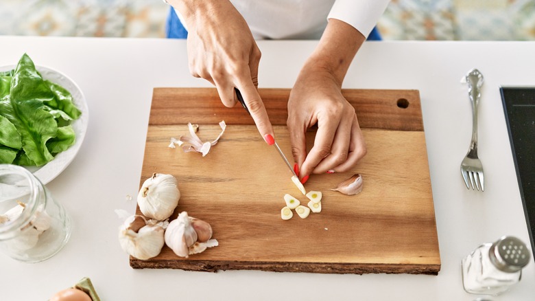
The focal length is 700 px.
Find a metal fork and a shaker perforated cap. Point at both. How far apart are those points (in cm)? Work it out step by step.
Metal fork: pixel (472, 155), depth ≈ 101.9 cm
Shaker perforated cap: pixel (509, 254), depth ≈ 83.9 cm
Difference across the image ≈ 11.7 cm
Depth difference = 101.9 - 83.9 = 18.0 cm
Total distance = √(difference across the image² + depth difference²) = √(11.7² + 18.0²) = 21.5 cm
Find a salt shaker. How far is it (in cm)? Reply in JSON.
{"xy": [494, 266], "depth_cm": 85.9}
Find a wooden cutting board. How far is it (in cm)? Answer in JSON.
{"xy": [265, 181], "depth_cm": 98.9}
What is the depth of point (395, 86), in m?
1.099
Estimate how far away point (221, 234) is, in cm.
95.1
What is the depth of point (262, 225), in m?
0.956
